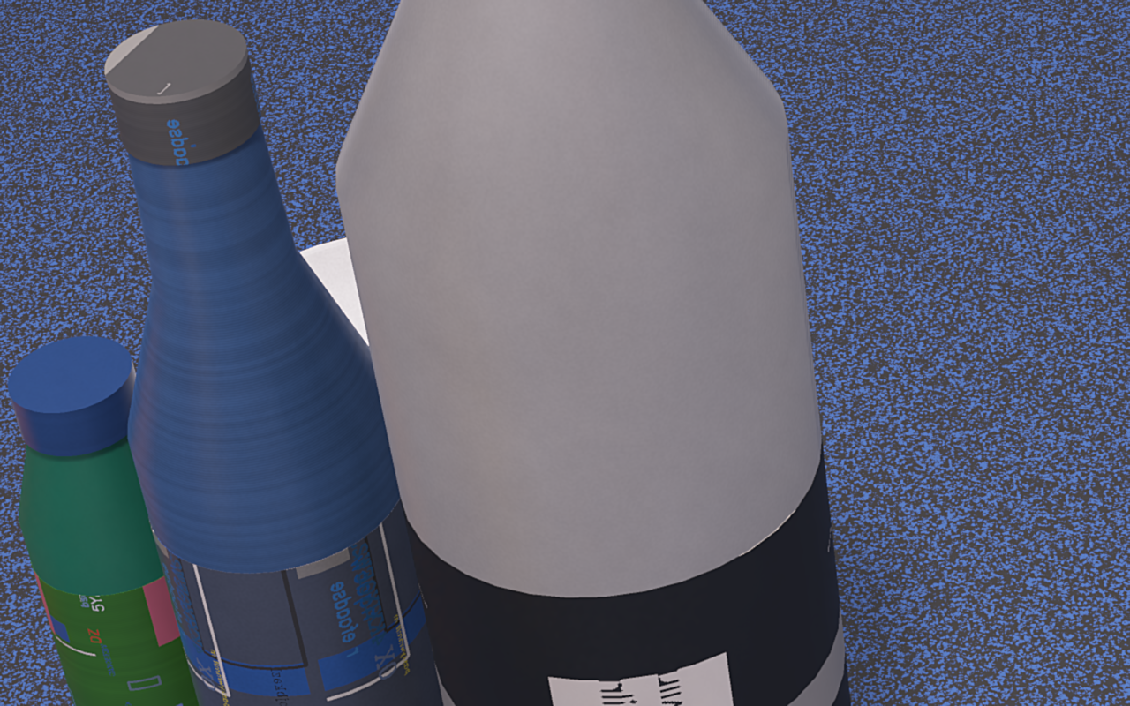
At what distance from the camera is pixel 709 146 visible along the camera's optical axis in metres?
0.604

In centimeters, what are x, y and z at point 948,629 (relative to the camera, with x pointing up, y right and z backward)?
(-7.2, 10.0, -85.3)

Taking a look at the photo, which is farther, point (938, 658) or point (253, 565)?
point (938, 658)

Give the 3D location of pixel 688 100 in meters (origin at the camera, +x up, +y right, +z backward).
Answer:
(0.047, 0.023, -0.602)

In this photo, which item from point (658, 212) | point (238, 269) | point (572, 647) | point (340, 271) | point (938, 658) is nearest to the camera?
point (658, 212)

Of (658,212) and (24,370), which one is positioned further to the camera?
(24,370)

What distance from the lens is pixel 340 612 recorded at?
737 millimetres

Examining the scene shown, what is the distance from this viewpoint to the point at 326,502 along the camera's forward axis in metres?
0.720

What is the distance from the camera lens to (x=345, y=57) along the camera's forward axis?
1.125 meters

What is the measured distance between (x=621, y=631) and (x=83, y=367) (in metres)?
0.188

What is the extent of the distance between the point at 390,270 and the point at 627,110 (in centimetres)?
5.6

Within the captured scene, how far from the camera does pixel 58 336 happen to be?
1.013m

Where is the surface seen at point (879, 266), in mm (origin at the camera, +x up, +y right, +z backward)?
(26, 95, -985)

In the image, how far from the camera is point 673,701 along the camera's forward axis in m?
0.661

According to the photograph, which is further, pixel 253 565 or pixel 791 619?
pixel 253 565

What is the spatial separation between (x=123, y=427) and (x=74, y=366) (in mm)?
19

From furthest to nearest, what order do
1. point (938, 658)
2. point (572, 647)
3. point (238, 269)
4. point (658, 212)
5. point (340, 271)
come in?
1. point (340, 271)
2. point (938, 658)
3. point (238, 269)
4. point (572, 647)
5. point (658, 212)

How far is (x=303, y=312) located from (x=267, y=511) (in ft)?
0.146

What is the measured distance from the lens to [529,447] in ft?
2.044

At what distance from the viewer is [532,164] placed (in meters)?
0.595

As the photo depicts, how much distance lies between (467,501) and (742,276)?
2.85 inches

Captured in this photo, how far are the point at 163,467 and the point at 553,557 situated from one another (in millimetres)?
118

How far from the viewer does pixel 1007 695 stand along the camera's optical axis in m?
0.830
